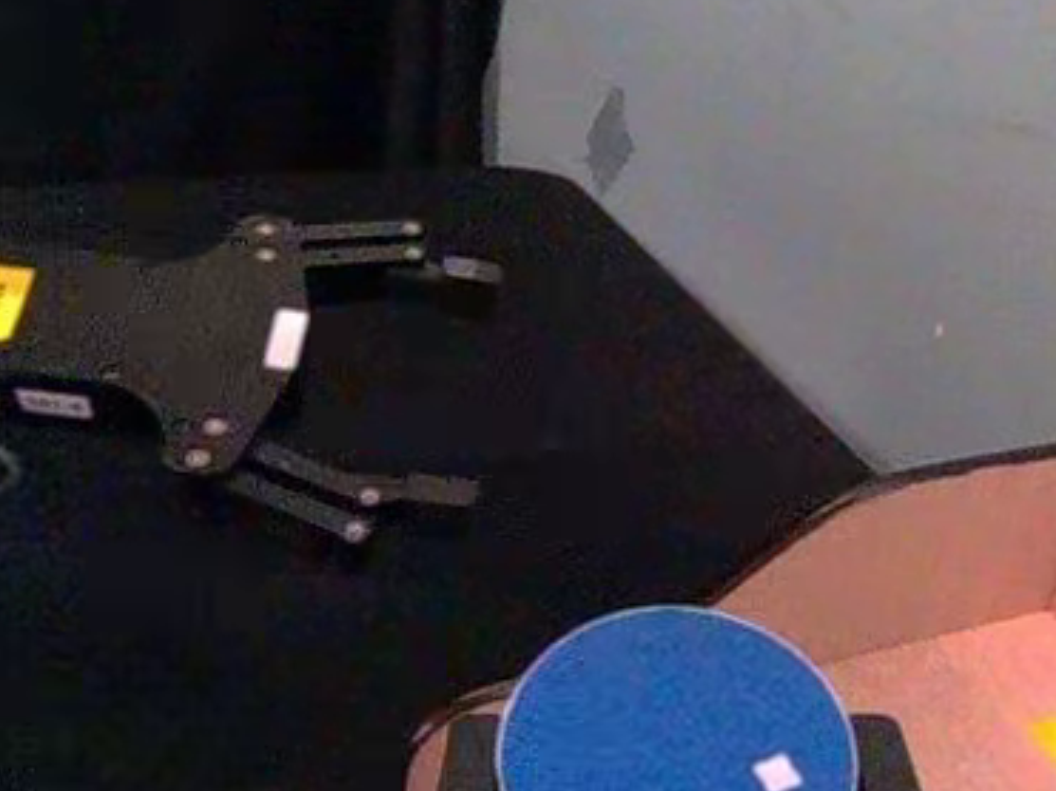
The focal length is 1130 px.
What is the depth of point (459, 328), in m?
0.599
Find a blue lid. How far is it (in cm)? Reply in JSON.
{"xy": [678, 761], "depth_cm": 14.5}
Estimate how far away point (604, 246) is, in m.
0.713
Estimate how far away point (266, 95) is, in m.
0.862
